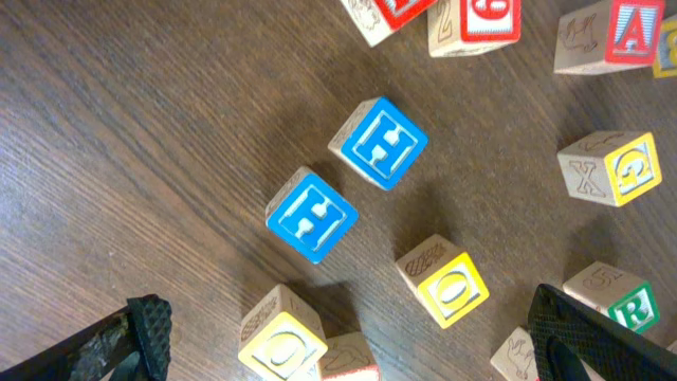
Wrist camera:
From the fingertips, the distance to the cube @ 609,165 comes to 0.169 m.
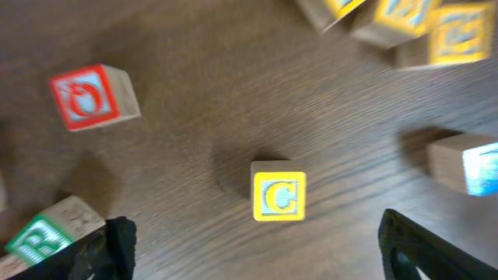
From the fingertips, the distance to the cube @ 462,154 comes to 0.145 m.
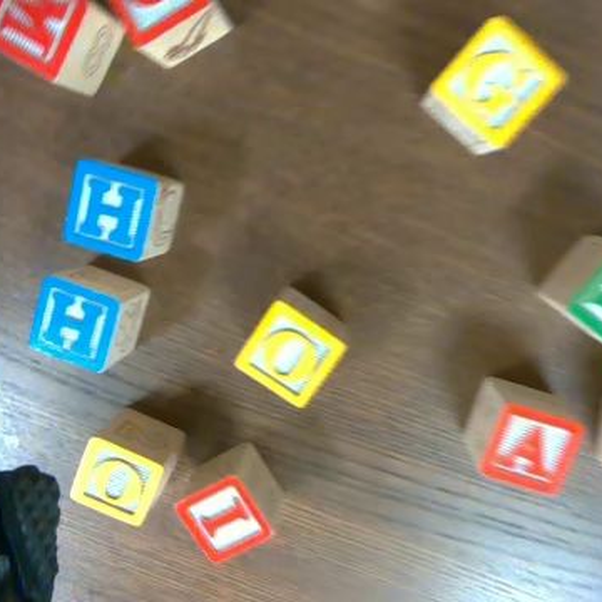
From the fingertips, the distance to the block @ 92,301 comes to 0.137 m.
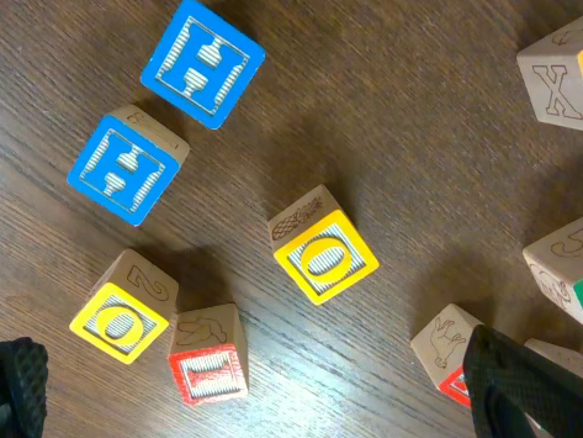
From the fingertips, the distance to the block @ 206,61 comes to 0.088 m.
